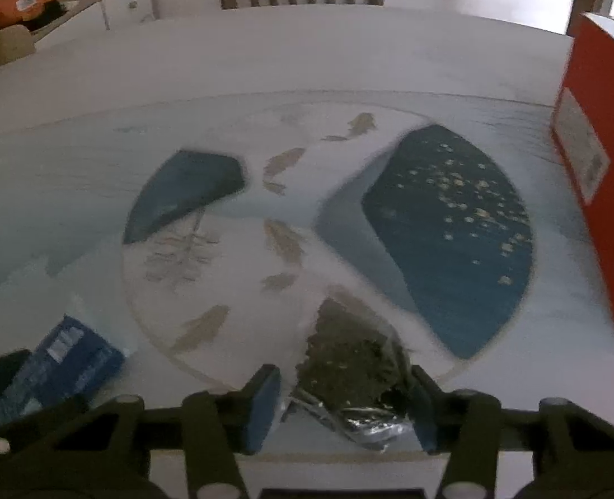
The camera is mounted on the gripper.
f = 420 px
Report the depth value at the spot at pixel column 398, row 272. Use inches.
8.1 in

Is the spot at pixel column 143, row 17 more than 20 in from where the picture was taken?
yes

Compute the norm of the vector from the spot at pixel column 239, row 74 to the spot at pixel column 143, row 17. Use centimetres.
92.3 cm

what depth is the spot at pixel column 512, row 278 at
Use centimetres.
19.8 cm

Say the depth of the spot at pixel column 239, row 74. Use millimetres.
377 mm

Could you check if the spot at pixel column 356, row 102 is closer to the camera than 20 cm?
no

